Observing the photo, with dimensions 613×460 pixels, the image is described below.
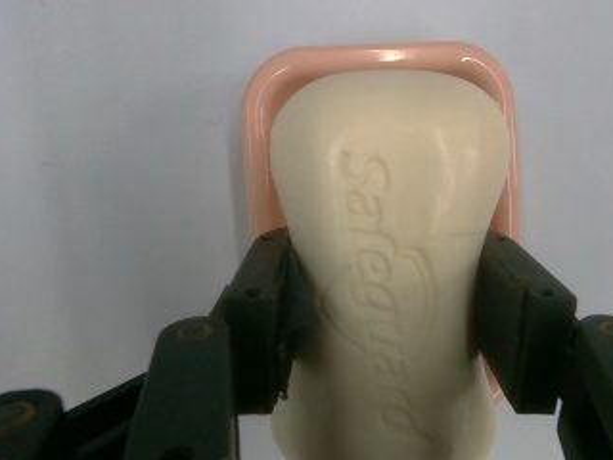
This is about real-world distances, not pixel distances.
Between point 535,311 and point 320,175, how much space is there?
0.045 meters

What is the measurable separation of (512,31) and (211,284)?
0.152 meters

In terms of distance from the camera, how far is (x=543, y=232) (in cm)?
16.7

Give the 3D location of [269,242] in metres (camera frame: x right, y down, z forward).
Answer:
(-0.008, 0.003, 0.095)

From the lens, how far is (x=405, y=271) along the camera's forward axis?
0.079 m

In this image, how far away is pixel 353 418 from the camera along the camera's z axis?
8.5 centimetres

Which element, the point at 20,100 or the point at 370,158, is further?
the point at 20,100

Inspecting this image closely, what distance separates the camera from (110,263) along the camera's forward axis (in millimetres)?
160

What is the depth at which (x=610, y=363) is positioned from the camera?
0.057m

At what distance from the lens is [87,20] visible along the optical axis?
0.485ft

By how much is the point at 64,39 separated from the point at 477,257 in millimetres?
152

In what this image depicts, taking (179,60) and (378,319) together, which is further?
(179,60)

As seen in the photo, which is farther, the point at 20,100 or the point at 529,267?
the point at 20,100

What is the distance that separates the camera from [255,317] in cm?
7.2

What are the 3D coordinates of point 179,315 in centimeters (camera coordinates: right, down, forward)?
(-4.8, 3.3, 16.4)

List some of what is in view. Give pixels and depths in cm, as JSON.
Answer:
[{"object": "pink dish", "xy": [261, 106], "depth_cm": 12.9}, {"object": "soap", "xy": [391, 221], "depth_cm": 7.8}]

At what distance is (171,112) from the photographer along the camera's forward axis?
153 mm

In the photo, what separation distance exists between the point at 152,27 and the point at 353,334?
12.9 cm
